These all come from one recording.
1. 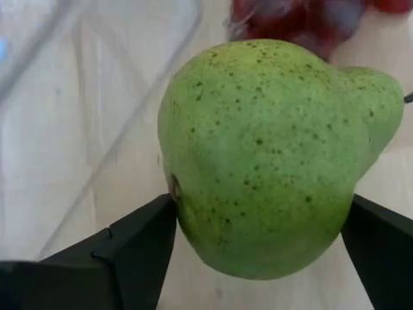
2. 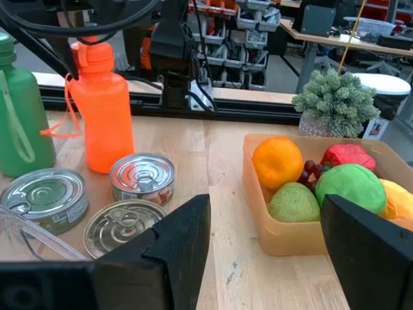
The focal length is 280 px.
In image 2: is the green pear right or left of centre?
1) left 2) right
2
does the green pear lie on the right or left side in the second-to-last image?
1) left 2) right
2
